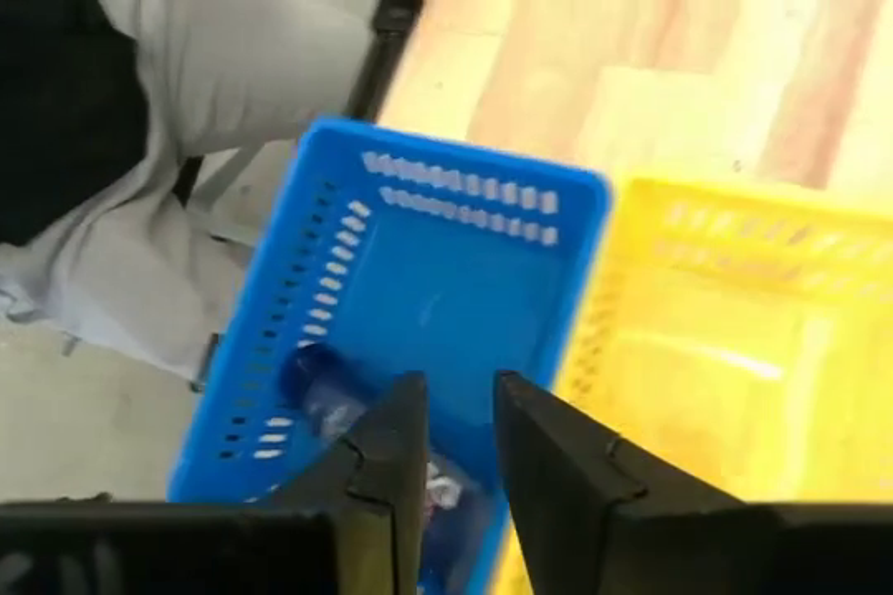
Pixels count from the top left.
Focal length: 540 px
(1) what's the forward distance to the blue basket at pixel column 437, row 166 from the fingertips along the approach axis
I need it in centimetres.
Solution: 9.8
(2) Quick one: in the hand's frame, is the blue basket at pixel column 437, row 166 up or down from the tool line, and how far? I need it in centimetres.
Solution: 3.4 up
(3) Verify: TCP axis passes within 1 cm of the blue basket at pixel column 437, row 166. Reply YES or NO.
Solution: NO
